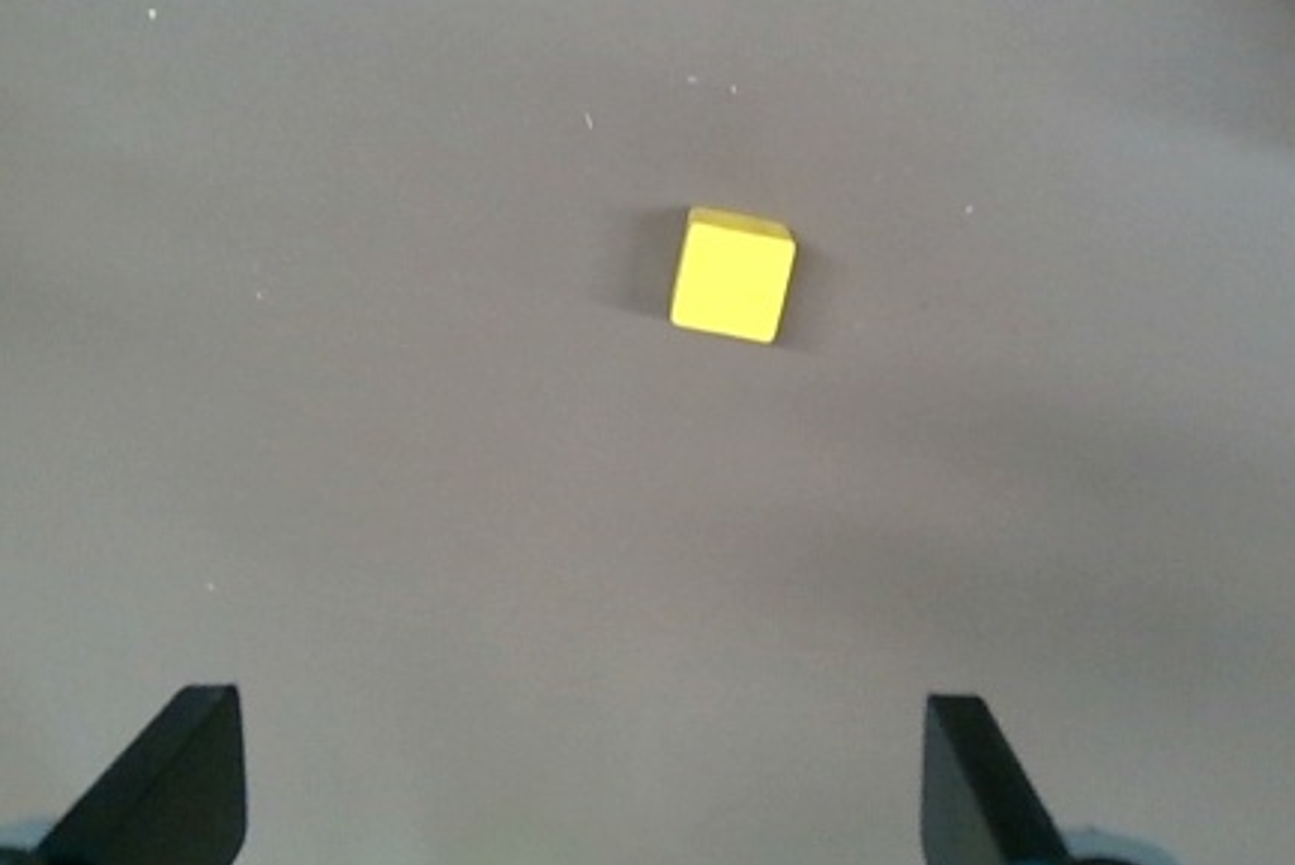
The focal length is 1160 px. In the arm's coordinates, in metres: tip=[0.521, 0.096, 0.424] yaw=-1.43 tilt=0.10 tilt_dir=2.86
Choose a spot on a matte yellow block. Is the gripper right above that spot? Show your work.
Matte yellow block: at (734, 273)
Going straight down, the gripper lands at: (676, 244)
Error right in the picture ≈ 0.028 m
Error up in the picture ≈ -0.008 m
Picture right, in the arm's axes = (cos(yaw), sin(yaw)) = (cos(-1.43), sin(-1.43)) = (0.140, -0.990)
Picture up, in the arm's axes = (-sin(yaw), cos(yaw)) = (0.990, 0.140)
Move = error right × picture right + error up × picture up = 0.028 × (0.140, -0.990) + (-0.008) × (0.990, 0.140) = (-0.004, -0.029) m
Goal = tip + move = (0.521, 0.096) + (-0.004, -0.029) = (0.517, 0.067) m
Length of the move = √((-0.004)² + (-0.029)²) = 0.029 m
Lined up (within 0.02 m)? 0.029 ≥ 0.02, so no
